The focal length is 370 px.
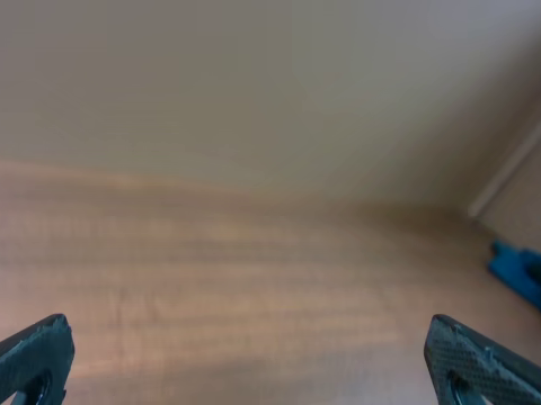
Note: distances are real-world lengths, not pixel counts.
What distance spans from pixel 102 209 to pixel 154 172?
145 mm

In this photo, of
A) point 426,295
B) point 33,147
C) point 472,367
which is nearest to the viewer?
point 472,367

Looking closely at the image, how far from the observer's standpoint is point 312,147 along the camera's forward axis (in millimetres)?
734

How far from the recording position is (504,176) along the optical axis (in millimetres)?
961

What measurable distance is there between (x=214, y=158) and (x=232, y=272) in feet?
0.83

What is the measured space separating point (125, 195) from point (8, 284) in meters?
0.23

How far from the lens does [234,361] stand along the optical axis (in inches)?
14.34

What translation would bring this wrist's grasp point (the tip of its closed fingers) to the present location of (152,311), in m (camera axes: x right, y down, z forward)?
(-0.120, 0.082, 0.289)

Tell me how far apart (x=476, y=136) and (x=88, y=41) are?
2.755 ft

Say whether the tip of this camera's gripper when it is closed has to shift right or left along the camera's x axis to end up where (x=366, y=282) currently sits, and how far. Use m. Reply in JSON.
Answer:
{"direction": "right", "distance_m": 0.154}

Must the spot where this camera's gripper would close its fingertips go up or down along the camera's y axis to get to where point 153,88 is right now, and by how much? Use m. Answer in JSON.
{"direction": "up", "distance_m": 0.210}

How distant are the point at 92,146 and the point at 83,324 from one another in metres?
0.32

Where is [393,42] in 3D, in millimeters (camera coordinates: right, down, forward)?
(221, -288, 666)

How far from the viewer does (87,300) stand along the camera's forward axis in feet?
1.20

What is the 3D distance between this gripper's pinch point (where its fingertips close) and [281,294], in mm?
395

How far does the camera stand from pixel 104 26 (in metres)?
0.48

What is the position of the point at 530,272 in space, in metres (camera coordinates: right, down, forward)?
(0.504, 0.137, 0.729)

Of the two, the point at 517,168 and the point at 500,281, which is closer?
the point at 500,281

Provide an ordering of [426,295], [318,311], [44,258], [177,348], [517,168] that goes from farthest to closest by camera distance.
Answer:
1. [517,168]
2. [426,295]
3. [318,311]
4. [44,258]
5. [177,348]

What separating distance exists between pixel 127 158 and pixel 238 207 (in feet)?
0.67

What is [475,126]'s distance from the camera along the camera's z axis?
0.86 meters

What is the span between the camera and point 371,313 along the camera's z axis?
50.8 centimetres

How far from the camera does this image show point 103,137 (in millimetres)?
566

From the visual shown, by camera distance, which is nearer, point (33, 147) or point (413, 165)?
point (33, 147)

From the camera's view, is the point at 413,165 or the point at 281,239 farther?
the point at 413,165

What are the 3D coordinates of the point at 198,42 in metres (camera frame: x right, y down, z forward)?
(-0.108, -0.240, 0.541)

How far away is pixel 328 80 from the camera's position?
0.66 metres
